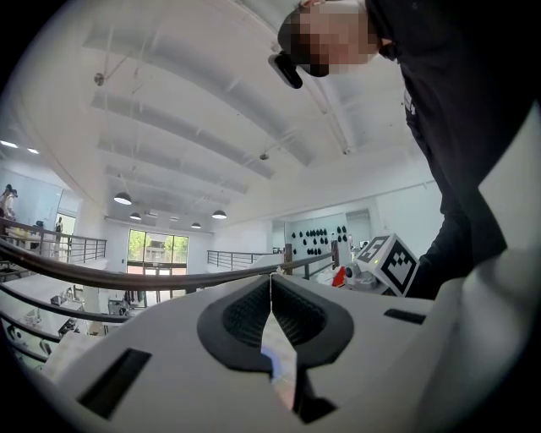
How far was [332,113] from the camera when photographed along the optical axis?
1836 millimetres

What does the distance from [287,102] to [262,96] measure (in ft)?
1.593

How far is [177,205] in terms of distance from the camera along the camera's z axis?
5567 millimetres

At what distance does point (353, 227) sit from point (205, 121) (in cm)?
617.8

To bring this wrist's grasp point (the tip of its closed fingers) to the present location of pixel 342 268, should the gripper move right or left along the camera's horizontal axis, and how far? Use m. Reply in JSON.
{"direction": "right", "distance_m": 0.730}

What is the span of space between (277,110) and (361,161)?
228.7 centimetres

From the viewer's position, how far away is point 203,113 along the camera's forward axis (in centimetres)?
212.4

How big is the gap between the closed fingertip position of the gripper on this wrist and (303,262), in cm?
154.9

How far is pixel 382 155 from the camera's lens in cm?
229.3

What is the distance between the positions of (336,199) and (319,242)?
2509mm

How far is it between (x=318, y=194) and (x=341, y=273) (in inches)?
100.58

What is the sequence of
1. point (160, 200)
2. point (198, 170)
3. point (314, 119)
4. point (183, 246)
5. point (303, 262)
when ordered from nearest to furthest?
1. point (303, 262)
2. point (314, 119)
3. point (198, 170)
4. point (160, 200)
5. point (183, 246)

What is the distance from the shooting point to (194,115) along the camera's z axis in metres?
2.126

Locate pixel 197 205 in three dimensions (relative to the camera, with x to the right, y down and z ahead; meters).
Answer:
(-3.501, -0.452, 5.703)

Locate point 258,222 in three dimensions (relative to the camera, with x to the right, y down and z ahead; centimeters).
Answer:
(-45.2, 32.2, 487.4)

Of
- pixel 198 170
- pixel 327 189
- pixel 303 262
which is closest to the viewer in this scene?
pixel 303 262

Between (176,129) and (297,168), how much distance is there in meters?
3.494

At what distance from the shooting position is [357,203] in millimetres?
3797

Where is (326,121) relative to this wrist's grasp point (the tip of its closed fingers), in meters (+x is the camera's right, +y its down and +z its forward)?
(1.062, -1.816, 1.888)

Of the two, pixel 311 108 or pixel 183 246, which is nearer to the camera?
pixel 311 108

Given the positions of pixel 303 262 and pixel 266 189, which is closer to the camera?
pixel 303 262

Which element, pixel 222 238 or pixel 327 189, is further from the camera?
pixel 222 238

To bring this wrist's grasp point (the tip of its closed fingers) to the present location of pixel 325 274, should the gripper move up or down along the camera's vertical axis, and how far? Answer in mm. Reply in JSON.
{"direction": "down", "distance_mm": 584}

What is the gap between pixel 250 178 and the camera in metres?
4.628

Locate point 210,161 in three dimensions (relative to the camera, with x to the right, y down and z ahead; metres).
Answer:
(-1.866, -1.637, 3.624)

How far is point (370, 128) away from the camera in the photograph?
209.0 cm

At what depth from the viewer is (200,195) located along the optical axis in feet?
16.576
